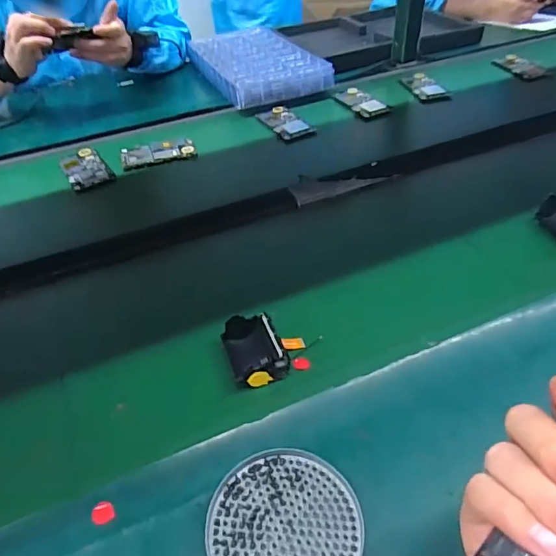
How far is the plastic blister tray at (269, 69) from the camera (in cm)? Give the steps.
Edges: (211, 84), (329, 62)
Physical span ≈ 26.2 cm
Span in pixels = √((329 - 211)² + (84 - 62)²) = 120 px
Focal length ≈ 470 px
Distance from the camera = focal length · physical span / span in pixels = 470 · 26.2 / 120 = 102.6 cm
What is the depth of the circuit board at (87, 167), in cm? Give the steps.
Edges: (68, 181), (105, 161)
Physical span ≈ 6.9 cm
Span in pixels = √((105 - 68)² + (181 - 161)²) = 42 px
Distance from the camera = focal length · physical span / span in pixels = 470 · 6.9 / 42 = 77.2 cm
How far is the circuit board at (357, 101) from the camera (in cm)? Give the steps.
Edges: (333, 96), (389, 109)
Physical span ≈ 11.0 cm
Span in pixels = √((389 - 333)² + (109 - 96)²) = 57 px
Distance from the camera = focal length · physical span / span in pixels = 470 · 11.0 / 57 = 90.7 cm
